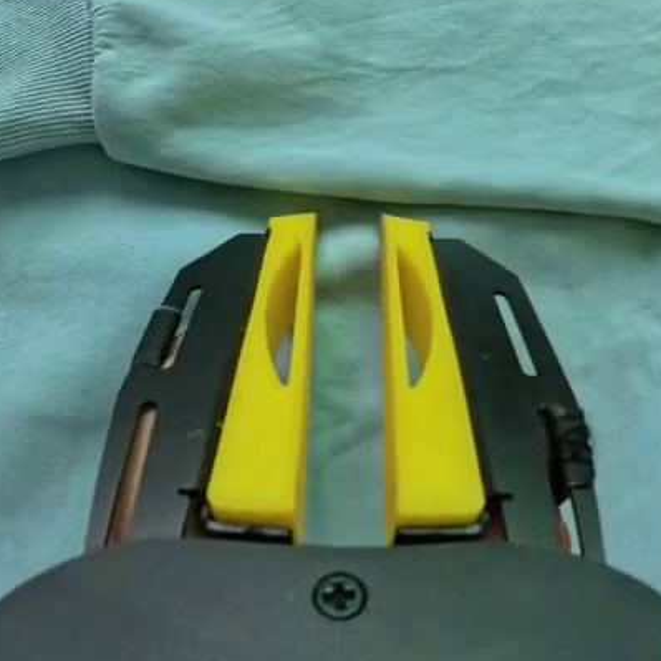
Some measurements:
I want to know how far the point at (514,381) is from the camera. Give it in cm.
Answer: Estimated at 8.2 cm.
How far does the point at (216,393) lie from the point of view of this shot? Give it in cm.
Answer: 8.0 cm from the camera.
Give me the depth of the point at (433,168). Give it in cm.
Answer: About 16.2 cm.
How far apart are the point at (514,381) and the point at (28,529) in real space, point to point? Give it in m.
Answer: The distance is about 0.174 m.
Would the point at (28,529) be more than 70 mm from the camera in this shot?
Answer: yes
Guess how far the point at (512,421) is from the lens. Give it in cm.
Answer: The depth is 7.7 cm.
